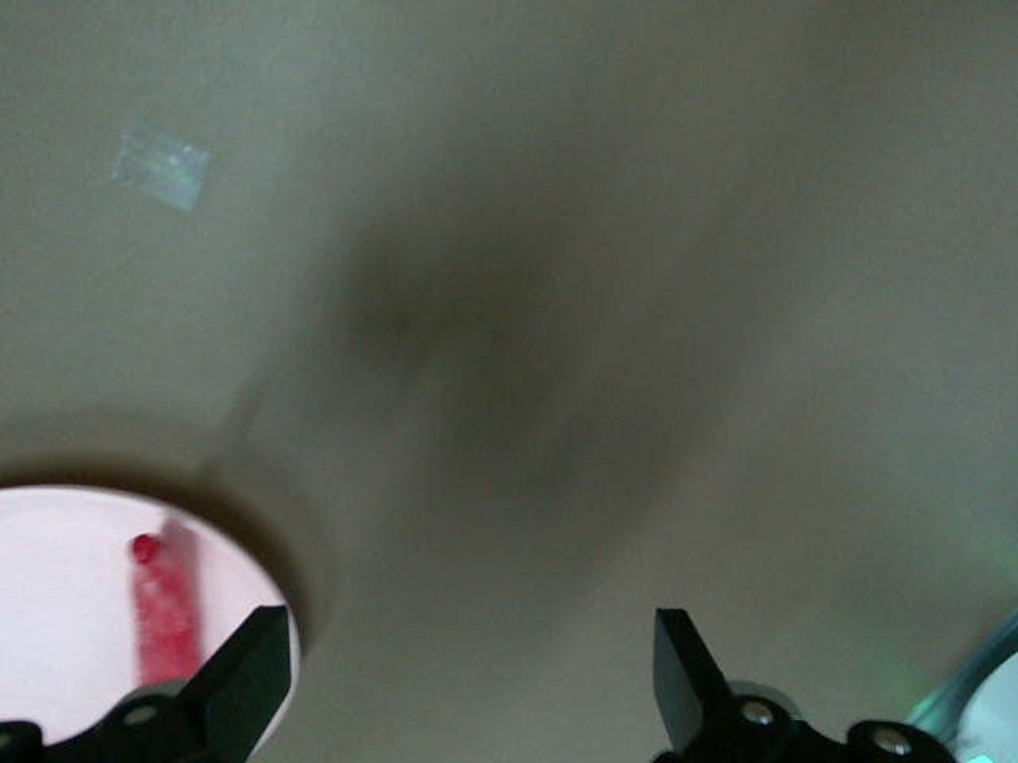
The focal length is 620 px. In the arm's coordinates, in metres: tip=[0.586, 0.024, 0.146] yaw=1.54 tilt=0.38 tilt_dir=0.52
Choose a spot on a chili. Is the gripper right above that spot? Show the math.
Chili: at (164, 611)
Going straight down, the gripper lands at: (427, 395)
Error right in the picture ≈ -0.135 m
Error up in the picture ≈ -0.092 m
Picture right, in the arm's axes = (cos(yaw), sin(yaw)) = (cos(1.54), sin(1.54)) = (0.031, 1.000)
Picture up, in the arm's axes = (-sin(yaw), cos(yaw)) = (-1.000, 0.031)
Move = error right × picture right + error up × picture up = -0.135 × (0.031, 1.000) + (-0.092) × (-1.000, 0.031) = (0.088, -0.138) m
Target = tip + move = (0.586, 0.024) + (0.088, -0.138) = (0.674, -0.114) m
Distance to move = √(0.088² + (-0.138)²) = 0.164 m
Lined up (within 0.02 m)? 0.164 ≥ 0.02, so no
